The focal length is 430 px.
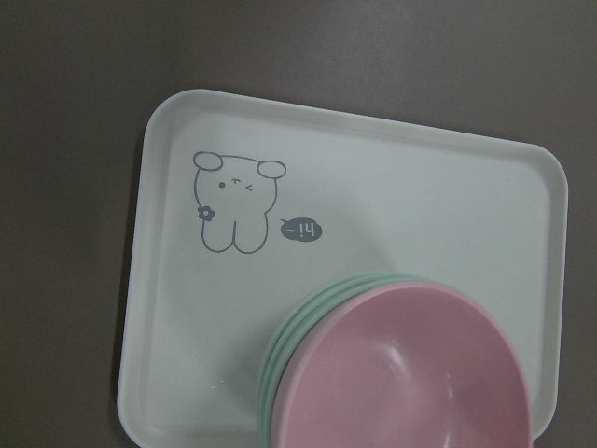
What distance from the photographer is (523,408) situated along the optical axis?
0.784 feet

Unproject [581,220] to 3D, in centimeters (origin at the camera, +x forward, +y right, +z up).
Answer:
(34.7, 22.7, 0.5)

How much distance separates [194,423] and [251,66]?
0.230 metres

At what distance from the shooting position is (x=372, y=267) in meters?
0.300

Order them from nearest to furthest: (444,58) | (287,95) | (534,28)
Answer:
(287,95)
(444,58)
(534,28)

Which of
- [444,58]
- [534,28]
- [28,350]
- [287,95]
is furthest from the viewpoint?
[534,28]

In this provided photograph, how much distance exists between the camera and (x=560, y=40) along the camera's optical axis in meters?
0.347

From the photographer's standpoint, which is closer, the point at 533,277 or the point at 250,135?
the point at 250,135

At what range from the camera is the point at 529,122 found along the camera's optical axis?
337mm

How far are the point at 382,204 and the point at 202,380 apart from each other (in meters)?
0.166

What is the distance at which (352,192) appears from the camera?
0.298m

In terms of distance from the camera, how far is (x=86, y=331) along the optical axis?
25.6 centimetres

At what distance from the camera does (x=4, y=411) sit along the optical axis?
0.803ft

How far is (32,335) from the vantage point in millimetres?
249

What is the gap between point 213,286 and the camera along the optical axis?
0.274 m

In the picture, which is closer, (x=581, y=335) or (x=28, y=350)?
(x=28, y=350)

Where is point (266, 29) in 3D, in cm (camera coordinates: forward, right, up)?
(28.8, -2.2, 13.1)

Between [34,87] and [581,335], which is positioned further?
[581,335]

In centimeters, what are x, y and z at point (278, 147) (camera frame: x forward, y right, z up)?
(28.6, -1.4, 5.2)

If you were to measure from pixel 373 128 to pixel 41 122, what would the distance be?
20.8cm

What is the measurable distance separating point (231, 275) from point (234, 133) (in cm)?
9.1

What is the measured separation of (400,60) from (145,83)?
176 mm

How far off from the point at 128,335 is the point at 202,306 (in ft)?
0.150
